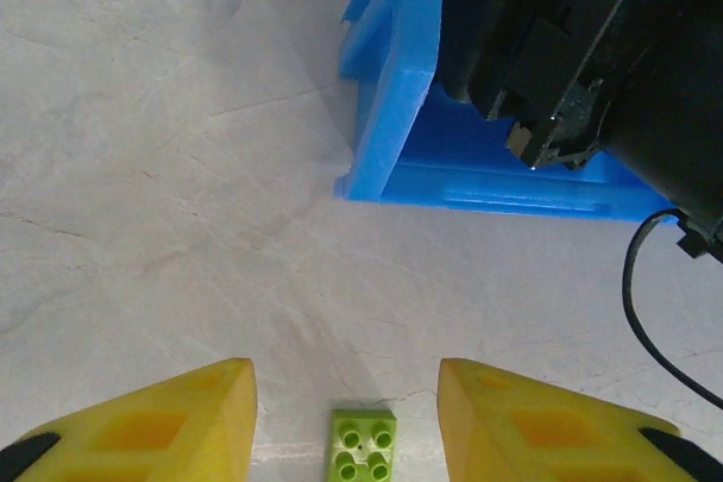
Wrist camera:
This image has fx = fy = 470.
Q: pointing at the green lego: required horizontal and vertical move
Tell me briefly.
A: I'd say 9 mm right and 125 mm down.
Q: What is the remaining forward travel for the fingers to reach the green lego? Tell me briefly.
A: 87 mm along the approach axis.
